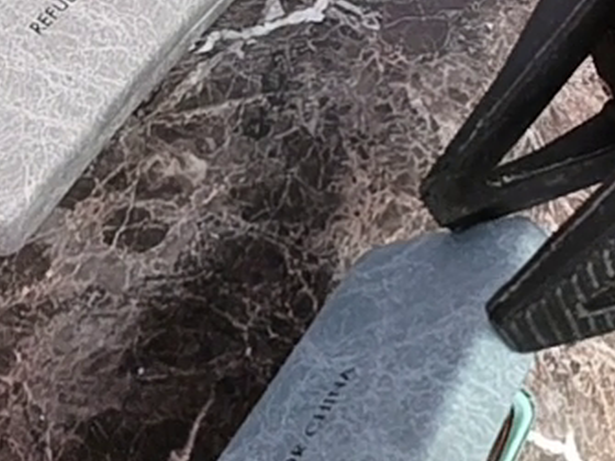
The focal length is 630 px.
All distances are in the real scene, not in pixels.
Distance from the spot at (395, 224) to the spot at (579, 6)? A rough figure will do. 0.11 meters.
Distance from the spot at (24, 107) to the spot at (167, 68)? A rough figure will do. 0.06 meters.
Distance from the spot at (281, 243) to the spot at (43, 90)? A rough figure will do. 0.09 meters.
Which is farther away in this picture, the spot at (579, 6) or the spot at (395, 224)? The spot at (395, 224).
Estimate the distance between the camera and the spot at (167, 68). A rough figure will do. 0.20 meters.
